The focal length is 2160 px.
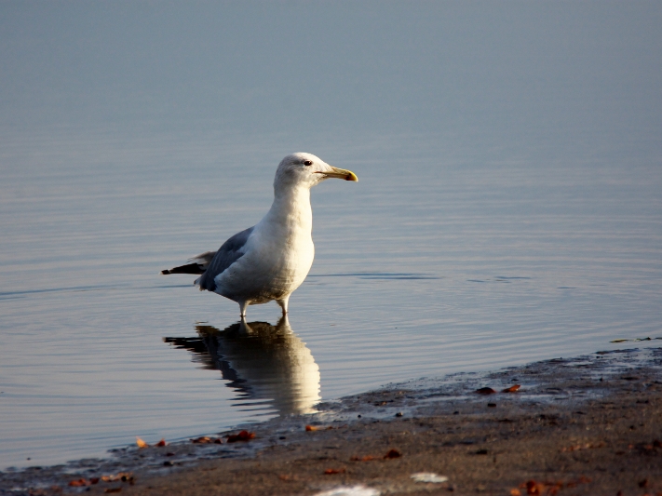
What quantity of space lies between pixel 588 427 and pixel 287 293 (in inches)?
412

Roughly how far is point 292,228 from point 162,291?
575cm

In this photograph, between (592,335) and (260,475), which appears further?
(592,335)

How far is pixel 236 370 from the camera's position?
2106cm

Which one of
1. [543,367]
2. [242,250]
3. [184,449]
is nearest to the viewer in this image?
[184,449]

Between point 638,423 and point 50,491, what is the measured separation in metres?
3.95

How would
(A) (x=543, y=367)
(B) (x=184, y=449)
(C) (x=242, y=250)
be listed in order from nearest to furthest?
(B) (x=184, y=449), (A) (x=543, y=367), (C) (x=242, y=250)

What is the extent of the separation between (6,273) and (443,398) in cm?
1613

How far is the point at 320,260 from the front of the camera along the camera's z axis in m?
32.0

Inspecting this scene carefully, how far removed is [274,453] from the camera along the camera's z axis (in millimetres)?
14513

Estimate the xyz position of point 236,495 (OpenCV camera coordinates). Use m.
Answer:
(-0.55, 1.46, 12.74)

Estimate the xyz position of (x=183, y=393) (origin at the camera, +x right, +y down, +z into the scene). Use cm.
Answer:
(-132, 131, 1943)

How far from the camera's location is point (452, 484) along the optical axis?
1268 centimetres

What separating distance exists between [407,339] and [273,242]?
2322 mm

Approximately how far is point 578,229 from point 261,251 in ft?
40.1

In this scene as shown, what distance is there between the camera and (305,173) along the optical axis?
2445 centimetres

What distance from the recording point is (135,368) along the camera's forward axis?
21.3 m

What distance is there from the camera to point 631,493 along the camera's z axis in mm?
11972

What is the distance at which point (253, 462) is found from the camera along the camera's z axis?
1406 centimetres

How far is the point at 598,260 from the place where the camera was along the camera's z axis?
99.6 feet

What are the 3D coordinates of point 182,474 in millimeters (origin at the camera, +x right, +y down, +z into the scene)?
(-954, 1449, 13838)

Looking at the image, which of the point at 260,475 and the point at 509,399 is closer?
the point at 260,475
